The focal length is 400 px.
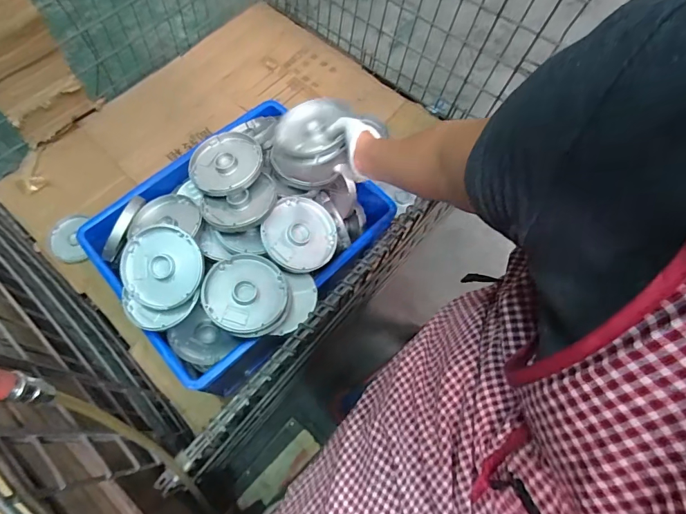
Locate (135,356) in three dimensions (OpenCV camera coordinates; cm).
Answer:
(-50.0, 24.0, 92.0)

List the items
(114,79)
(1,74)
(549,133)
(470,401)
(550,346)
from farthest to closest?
(114,79)
(1,74)
(470,401)
(550,346)
(549,133)

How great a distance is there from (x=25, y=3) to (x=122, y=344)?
32.23 inches

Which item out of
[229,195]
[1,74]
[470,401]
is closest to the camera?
[470,401]

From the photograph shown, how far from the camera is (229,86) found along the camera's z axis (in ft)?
4.082

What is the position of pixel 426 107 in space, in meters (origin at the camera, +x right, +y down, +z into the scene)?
(0.262, -0.487, 1.347)

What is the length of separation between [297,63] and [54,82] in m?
0.732

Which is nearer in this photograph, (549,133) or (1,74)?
(549,133)

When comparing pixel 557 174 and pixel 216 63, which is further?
pixel 216 63

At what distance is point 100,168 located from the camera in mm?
1103

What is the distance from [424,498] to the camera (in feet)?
1.228

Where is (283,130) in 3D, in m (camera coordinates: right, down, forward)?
(-0.113, -0.232, 0.730)

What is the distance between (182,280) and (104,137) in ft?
2.520

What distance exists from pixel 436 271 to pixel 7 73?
1.241 metres

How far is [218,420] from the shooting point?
59.3 centimetres

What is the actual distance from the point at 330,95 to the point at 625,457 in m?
1.313

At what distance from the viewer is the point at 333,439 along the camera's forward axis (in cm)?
46.2

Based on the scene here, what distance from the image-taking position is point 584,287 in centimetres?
20.9

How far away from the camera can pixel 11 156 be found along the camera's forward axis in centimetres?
110.9

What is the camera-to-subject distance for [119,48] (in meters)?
1.107

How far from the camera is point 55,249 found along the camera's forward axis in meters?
0.975

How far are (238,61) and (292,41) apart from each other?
21.3 cm
